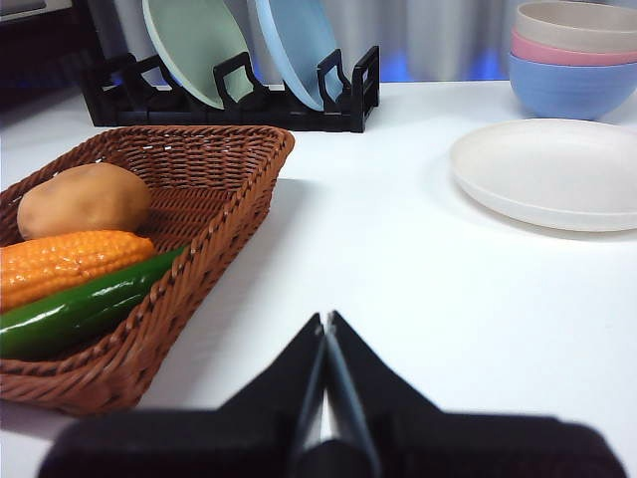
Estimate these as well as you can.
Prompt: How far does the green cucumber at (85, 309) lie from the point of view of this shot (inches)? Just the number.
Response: 9.9

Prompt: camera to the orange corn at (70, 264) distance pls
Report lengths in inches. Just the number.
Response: 10.5

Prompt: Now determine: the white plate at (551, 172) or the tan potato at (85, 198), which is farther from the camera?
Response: white plate

